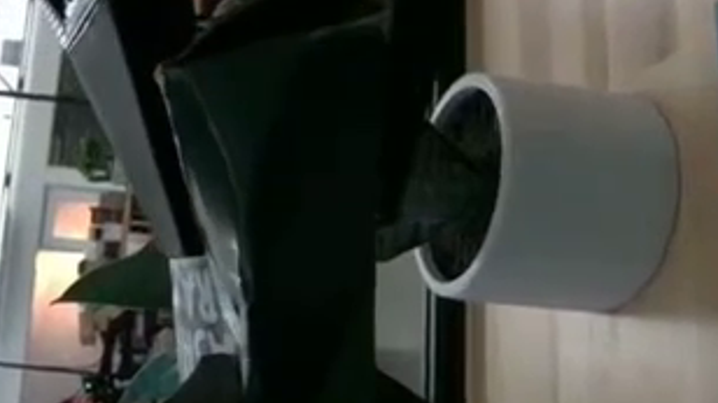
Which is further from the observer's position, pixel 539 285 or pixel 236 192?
pixel 539 285

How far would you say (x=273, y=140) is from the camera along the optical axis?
81 millimetres

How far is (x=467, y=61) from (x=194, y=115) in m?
0.478

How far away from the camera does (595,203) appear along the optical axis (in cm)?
31.9

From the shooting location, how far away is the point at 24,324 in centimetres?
387.8

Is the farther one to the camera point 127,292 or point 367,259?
point 127,292

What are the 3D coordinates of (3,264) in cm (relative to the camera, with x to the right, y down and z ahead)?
(-197.3, 34.1, 393.2)

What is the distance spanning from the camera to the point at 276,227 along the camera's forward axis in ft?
0.265

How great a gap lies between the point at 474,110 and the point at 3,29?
4.490 metres

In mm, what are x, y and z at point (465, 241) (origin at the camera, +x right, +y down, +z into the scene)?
(45, 18, 347)

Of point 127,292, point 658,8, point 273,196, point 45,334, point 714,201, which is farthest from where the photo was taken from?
point 45,334

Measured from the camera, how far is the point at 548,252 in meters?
0.320

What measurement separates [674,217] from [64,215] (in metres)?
4.131

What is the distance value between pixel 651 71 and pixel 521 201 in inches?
3.86

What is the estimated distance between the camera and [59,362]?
386.4 centimetres

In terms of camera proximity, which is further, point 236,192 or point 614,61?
point 614,61

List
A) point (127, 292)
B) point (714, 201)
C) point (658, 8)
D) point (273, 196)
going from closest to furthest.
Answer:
point (273, 196) < point (127, 292) < point (714, 201) < point (658, 8)

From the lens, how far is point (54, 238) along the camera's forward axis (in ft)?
13.178

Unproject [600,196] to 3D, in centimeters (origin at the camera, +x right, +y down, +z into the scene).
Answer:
(9.3, -0.1, 32.0)

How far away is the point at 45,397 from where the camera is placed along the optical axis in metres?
3.828

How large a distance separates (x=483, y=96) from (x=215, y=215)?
0.275 m

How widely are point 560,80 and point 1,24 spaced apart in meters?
4.463

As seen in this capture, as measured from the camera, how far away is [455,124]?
14.35 inches
